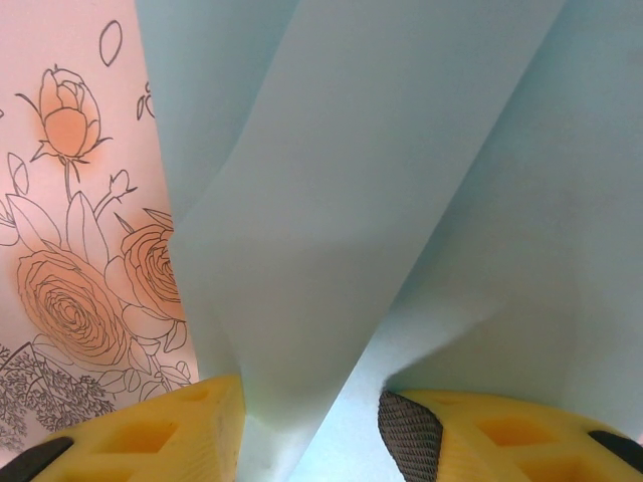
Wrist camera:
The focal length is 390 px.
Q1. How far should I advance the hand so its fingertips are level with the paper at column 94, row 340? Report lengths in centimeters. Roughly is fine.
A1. 2 centimeters

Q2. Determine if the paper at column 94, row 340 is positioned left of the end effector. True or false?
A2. true

